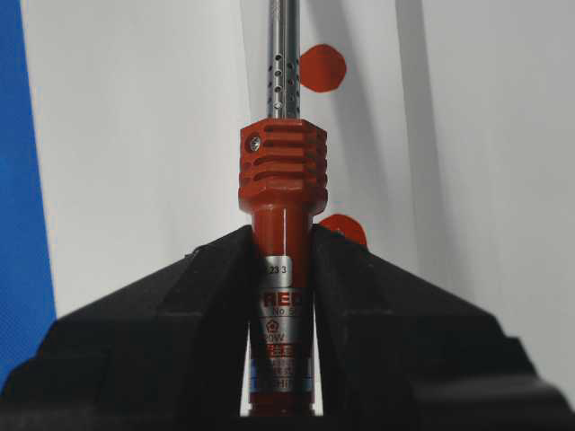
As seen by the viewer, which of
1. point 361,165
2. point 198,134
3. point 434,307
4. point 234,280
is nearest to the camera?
point 434,307

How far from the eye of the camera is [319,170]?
6.09 inches

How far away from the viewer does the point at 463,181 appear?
0.742 feet

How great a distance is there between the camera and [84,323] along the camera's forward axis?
80 millimetres

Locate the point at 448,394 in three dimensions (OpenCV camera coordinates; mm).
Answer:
(19, 20, 67)

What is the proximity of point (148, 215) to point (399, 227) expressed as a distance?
96 millimetres

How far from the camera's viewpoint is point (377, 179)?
205 mm

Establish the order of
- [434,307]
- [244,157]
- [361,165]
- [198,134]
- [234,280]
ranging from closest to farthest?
[434,307] → [234,280] → [244,157] → [361,165] → [198,134]

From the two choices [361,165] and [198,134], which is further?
[198,134]

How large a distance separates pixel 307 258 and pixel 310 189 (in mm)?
17

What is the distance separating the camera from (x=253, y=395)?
0.139 m

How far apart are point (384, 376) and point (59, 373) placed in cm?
3.9

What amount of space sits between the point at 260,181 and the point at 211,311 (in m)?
0.065

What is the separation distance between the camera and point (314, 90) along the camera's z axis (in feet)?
0.661

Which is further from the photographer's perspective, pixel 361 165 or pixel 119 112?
pixel 119 112

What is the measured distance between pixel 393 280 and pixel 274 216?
53 millimetres

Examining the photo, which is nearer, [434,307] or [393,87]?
[434,307]

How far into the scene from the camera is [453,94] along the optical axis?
0.744ft

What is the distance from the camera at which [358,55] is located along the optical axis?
204 millimetres

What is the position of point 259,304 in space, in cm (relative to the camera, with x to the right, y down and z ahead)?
(-0.6, 2.0, 14.3)

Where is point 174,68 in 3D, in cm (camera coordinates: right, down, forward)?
(-4.3, -6.1, 22.8)

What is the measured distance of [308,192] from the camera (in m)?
0.148

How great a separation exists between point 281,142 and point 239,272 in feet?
0.137
